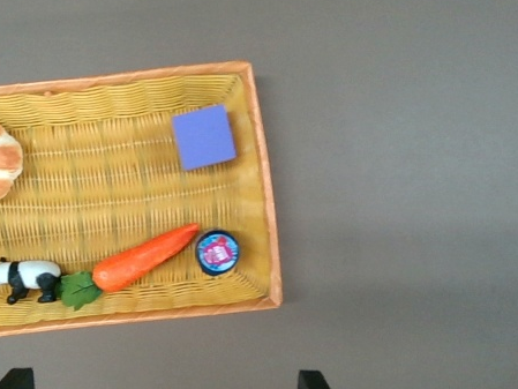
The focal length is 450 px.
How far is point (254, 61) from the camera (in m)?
0.558
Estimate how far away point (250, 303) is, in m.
0.516
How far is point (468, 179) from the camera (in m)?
0.574
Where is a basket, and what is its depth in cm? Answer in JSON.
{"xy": [102, 187], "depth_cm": 56.3}
